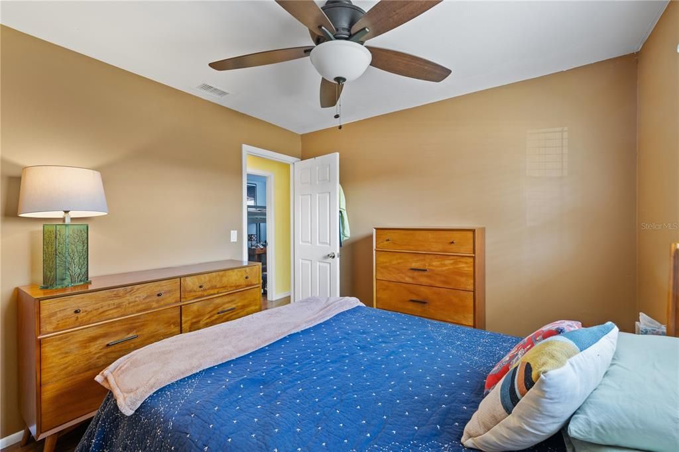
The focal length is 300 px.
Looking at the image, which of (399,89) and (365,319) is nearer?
(365,319)

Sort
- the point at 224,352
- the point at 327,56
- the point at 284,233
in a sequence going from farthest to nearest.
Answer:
the point at 284,233, the point at 327,56, the point at 224,352

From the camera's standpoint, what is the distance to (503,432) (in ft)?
2.45

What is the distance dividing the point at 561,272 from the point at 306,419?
2.51 m

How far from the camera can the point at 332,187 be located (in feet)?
11.5

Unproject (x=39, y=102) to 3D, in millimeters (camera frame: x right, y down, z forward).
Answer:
(-1984, -818, 2006)

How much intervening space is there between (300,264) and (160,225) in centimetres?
171

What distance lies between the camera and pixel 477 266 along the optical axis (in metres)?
2.52

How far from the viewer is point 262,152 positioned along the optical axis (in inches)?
140

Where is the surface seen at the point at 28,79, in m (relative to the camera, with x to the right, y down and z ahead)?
(-2.01, -0.95, 1.96)

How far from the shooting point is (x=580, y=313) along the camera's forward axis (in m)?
2.46

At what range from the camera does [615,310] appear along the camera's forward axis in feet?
7.66

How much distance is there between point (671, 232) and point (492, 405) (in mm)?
1740

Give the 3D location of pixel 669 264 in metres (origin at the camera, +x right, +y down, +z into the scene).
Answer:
(1.73, 0.20, 1.59)

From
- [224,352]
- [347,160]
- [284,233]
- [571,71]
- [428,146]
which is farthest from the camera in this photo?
[284,233]

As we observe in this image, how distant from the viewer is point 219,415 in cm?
94

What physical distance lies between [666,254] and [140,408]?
2.71m

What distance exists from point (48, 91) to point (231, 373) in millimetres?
2305

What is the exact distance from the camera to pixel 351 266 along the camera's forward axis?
3.76 m

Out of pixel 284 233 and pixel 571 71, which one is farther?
pixel 284 233

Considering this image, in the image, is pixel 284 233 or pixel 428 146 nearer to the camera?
pixel 428 146

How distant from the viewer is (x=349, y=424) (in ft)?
3.04

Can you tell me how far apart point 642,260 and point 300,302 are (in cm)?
244
